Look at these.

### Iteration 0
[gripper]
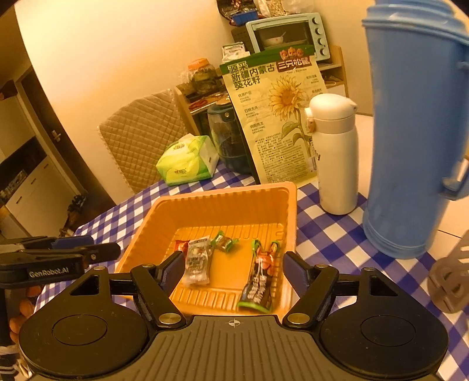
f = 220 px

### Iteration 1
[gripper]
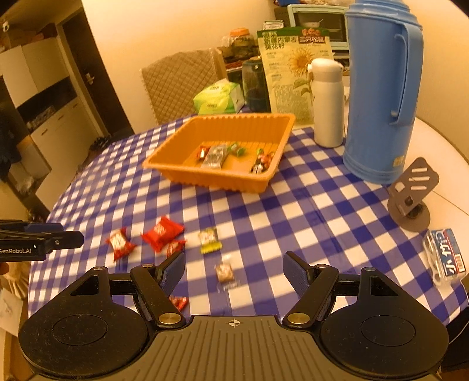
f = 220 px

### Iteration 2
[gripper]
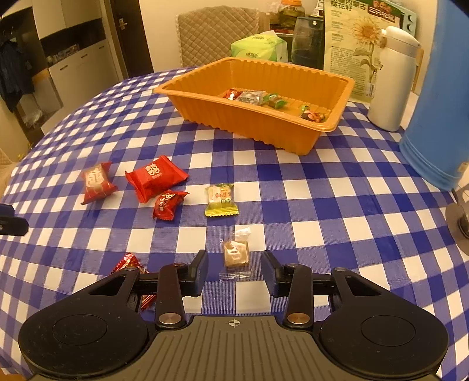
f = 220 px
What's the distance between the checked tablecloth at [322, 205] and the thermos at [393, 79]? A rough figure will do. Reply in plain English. I'd say 25 cm.
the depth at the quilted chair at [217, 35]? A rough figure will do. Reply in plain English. Around 88 cm.
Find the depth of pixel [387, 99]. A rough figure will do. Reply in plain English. 27 cm.
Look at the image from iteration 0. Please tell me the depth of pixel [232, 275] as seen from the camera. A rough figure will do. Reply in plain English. It's 32 cm away.
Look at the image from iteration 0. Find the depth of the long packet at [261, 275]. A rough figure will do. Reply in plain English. About 27 cm.
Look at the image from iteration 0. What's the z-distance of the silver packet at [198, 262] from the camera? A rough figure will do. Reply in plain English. 32 cm from the camera.
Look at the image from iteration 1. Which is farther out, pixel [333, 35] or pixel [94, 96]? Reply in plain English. Pixel [94, 96] is further.
